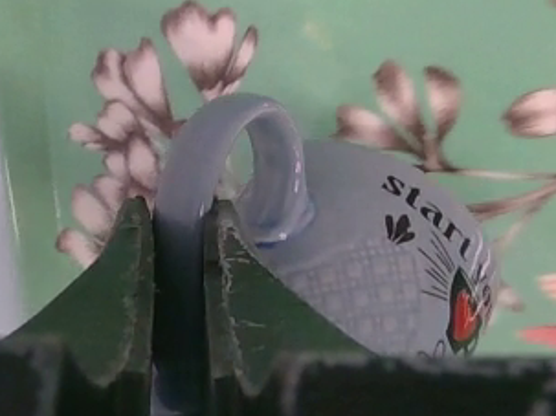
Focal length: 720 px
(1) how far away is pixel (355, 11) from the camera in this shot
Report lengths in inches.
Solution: roughly 8.0 in
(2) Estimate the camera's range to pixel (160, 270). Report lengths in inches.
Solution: roughly 4.3 in
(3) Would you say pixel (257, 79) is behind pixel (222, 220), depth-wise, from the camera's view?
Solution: yes
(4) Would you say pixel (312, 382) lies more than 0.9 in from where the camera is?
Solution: yes
